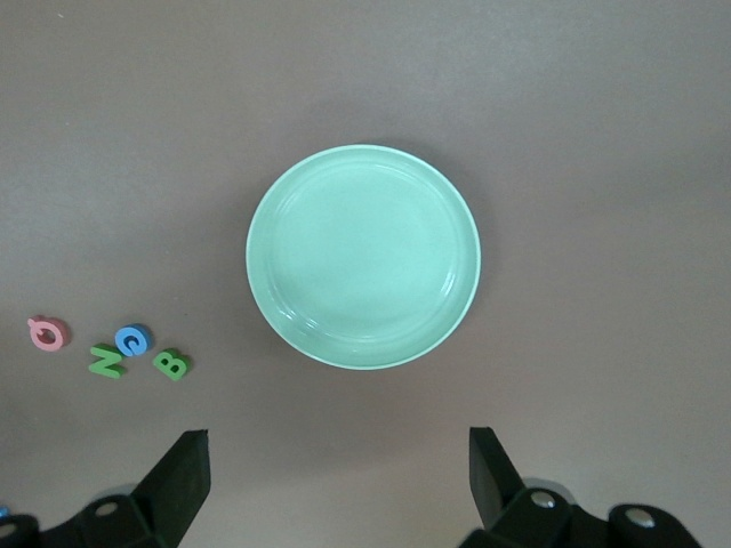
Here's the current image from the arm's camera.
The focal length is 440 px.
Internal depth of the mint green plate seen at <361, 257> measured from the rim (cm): 2 centimetres
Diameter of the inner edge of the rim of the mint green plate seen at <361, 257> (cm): 19 centimetres
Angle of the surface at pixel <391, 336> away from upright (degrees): 65 degrees
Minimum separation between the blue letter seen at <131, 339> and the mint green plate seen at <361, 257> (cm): 13 centimetres
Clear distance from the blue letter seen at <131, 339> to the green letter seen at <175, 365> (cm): 1 centimetre
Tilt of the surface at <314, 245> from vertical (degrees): 88 degrees
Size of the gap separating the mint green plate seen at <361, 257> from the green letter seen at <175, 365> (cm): 11 centimetres
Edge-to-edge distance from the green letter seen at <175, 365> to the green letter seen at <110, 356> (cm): 3 centimetres
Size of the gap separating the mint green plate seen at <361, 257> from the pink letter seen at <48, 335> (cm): 21 centimetres
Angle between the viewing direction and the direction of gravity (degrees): 19 degrees
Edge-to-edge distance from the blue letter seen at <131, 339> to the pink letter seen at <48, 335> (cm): 5 centimetres
